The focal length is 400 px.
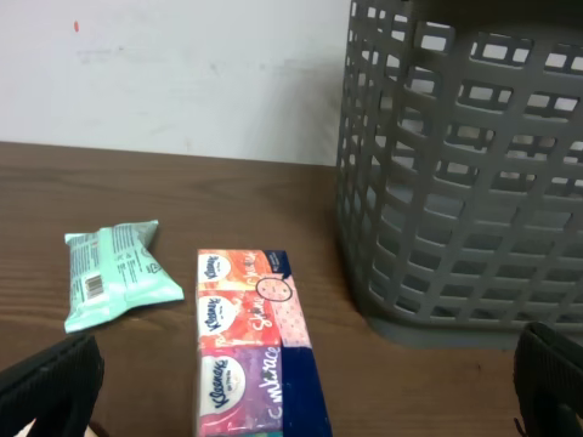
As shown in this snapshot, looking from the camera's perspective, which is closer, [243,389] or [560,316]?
[243,389]

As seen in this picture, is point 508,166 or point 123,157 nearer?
point 508,166

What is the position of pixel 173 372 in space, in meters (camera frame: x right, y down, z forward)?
(-0.085, 0.110, 0.281)

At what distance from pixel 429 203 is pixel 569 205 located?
0.262 ft

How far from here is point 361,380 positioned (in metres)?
0.30

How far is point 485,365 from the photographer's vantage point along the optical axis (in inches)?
12.78

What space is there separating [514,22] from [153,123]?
50.2 cm

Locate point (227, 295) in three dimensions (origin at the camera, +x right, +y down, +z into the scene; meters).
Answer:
(-0.045, 0.054, 0.276)

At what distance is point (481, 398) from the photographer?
0.981 ft

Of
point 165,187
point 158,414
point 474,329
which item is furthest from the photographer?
point 165,187

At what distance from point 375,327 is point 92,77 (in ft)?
1.60

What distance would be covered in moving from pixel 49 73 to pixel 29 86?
0.04 meters

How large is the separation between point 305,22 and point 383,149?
337 mm

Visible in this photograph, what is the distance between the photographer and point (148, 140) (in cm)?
58.6

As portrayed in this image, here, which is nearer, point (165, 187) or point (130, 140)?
point (165, 187)

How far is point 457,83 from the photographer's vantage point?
0.20 meters

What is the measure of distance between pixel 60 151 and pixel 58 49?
0.452 ft

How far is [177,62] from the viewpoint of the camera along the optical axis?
1.753ft

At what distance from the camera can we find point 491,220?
252 millimetres

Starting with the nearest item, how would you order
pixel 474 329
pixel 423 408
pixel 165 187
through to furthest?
pixel 423 408
pixel 474 329
pixel 165 187

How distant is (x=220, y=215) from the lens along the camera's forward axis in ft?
1.54

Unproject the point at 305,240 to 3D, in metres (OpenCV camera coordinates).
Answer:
(0.016, 0.026, 0.449)

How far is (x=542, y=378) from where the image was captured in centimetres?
8.2
